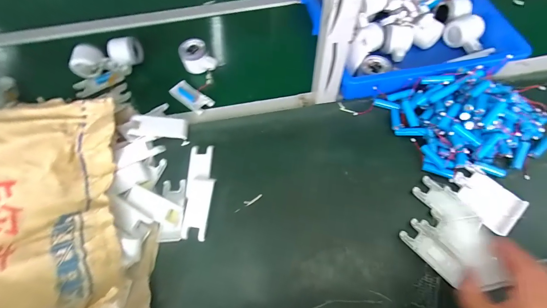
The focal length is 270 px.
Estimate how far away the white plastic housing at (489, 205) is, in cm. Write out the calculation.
Endpoints: (452, 178), (516, 222)
Physical span ≈ 12.9 cm
Apparent span = √((516 - 452)² + (222 - 178)²) = 78 px
Distance = focal length × physical span / apparent span = 270 × 12.9 / 78 = 44.7 cm
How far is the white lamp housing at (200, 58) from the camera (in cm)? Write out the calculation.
Endpoints: (184, 40), (206, 71)
Physical span ≈ 8.3 cm
Apparent span = √((206 - 184)² + (71 - 40)²) = 38 px
Distance = focal length × physical span / apparent span = 270 × 8.3 / 38 = 59.0 cm
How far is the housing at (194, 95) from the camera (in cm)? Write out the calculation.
Endpoints: (178, 82), (211, 106)
Physical span ≈ 8.8 cm
Apparent span = √((211 - 178)² + (106 - 82)²) = 41 px
Distance = focal length × physical span / apparent span = 270 × 8.8 / 41 = 58.0 cm
